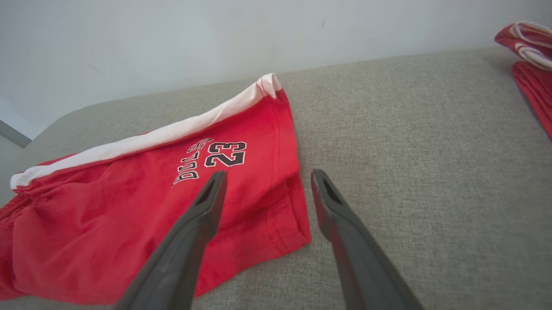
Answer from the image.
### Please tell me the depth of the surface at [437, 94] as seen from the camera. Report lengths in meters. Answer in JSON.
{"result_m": 0.167}

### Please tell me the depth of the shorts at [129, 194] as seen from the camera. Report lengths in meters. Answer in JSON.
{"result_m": 0.161}

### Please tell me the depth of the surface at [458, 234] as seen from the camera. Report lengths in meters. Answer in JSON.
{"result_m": 0.101}

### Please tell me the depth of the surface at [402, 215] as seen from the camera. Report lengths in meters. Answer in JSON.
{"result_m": 0.110}

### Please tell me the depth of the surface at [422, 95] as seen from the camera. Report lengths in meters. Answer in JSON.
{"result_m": 0.169}

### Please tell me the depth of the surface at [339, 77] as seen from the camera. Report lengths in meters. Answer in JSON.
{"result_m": 0.208}

